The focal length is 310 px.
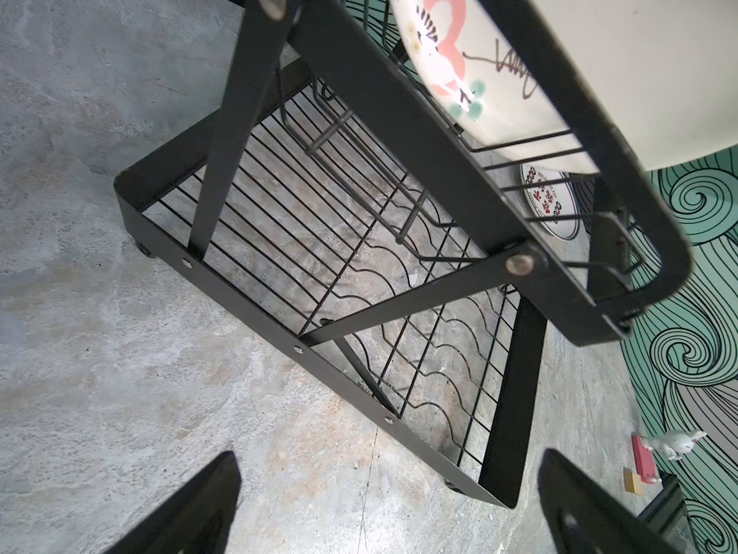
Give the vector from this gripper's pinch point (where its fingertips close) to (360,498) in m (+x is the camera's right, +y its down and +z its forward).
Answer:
(-0.013, 0.140, 0.195)

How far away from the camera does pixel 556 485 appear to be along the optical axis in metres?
0.080

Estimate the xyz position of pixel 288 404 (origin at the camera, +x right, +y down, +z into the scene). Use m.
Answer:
(-0.071, 0.106, 0.281)

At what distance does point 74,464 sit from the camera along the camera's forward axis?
209mm

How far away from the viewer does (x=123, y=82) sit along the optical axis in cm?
29.3

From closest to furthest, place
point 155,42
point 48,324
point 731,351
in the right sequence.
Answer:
point 48,324 → point 155,42 → point 731,351

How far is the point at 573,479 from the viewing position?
0.243 ft

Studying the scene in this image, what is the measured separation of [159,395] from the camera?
0.240 meters

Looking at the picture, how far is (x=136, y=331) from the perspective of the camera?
24.5cm

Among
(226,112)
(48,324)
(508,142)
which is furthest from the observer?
(48,324)

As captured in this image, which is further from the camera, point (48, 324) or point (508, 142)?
point (48, 324)

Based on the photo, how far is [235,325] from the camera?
279mm

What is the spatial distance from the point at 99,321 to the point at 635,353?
93.0 centimetres

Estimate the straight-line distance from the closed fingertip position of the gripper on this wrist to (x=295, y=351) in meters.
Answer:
0.175

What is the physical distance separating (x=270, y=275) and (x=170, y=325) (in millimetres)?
87

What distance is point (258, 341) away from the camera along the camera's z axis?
0.931 feet

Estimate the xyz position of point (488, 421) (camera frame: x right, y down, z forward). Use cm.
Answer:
(15.4, 17.4, 38.6)

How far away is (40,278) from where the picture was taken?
0.228m

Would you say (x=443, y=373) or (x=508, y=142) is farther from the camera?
(x=443, y=373)

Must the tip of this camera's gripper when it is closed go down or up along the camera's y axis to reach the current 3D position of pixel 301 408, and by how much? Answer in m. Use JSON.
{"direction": "down", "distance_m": 0.059}

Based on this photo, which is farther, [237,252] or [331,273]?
[331,273]

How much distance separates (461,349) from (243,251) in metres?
0.280

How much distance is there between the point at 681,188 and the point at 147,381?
0.937m

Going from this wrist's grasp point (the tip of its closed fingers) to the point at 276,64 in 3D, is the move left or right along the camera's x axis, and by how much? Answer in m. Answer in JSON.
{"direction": "left", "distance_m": 0.031}

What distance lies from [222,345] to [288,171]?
179mm

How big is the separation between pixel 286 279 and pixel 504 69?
0.235 m

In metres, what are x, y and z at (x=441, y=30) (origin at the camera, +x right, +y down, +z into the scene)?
(0.038, -0.119, 0.161)
